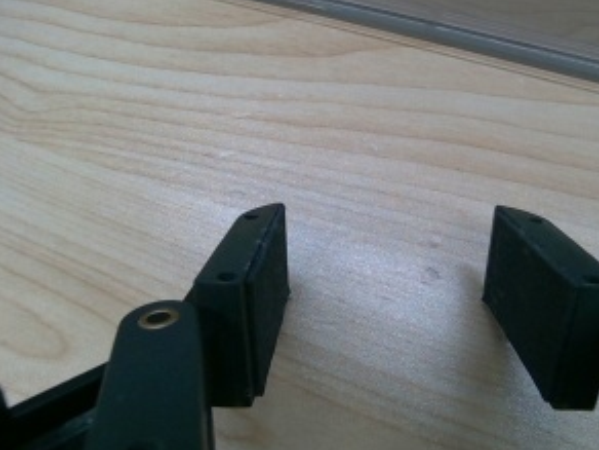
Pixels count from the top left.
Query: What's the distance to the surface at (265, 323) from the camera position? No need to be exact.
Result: 8 centimeters or so.
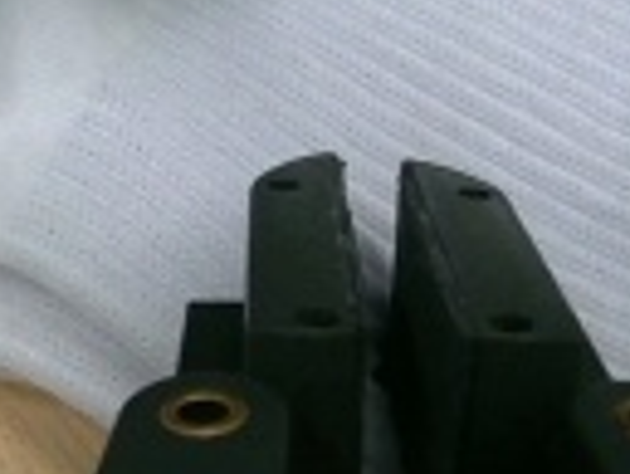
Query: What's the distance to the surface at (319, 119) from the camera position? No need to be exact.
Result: 12 centimeters or so.
